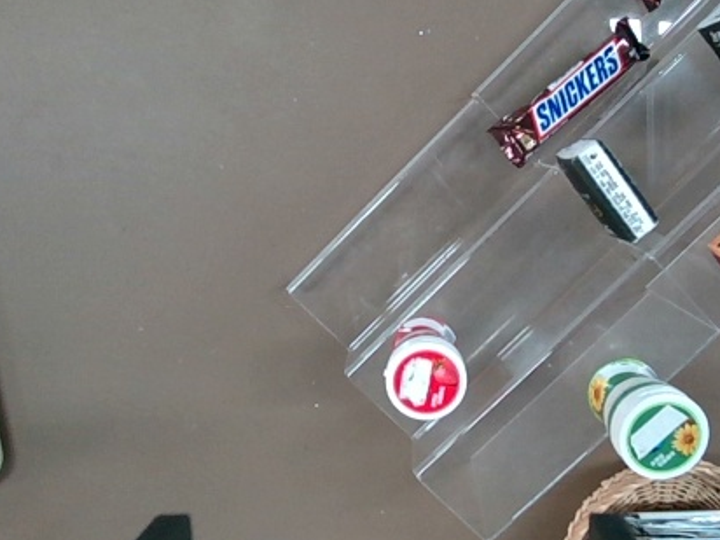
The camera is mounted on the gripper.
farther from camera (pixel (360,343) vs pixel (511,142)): pixel (360,343)
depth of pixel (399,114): 22.7 inches
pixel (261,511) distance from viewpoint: 25.1 inches
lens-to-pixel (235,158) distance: 23.3 inches
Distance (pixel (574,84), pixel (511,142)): 2.4 inches
